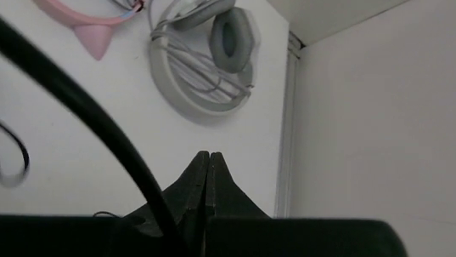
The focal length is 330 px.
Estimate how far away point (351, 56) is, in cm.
79.1
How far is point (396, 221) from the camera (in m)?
0.561
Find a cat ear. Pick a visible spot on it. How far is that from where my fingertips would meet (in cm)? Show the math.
Where the fingertips would meet: at (209, 159), depth ~ 14.9 cm
Cat ear: at (94, 37), depth ~ 43.5 cm
Ahead = object depth - fingertip depth = 43.5 - 14.9 = 28.6 cm
Right of the fingertips ~ -16.1 cm
Down from the fingertips ~ -12.2 cm
Straight-line distance = sqrt(ahead**2 + right**2 + down**2) = sqrt(28.6**2 + (-16.1)**2 + (-12.2)**2) = 35.0 cm
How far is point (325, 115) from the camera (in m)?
0.773
